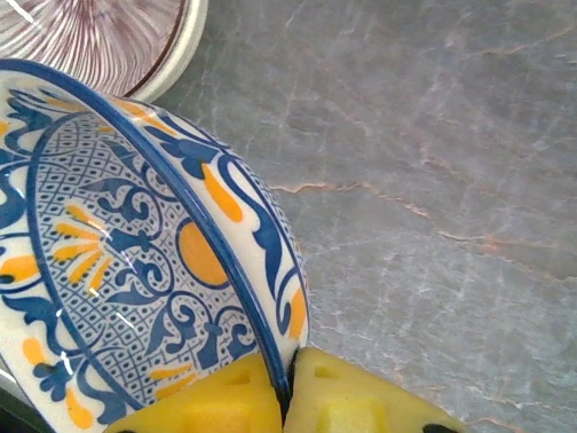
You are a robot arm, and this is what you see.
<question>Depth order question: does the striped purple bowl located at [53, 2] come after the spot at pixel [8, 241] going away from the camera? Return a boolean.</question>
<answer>True</answer>
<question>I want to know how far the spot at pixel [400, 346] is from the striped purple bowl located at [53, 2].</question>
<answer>9 inches.</answer>
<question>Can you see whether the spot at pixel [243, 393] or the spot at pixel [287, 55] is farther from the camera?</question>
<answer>The spot at pixel [287, 55].</answer>
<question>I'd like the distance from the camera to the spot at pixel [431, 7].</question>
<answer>9 inches.</answer>
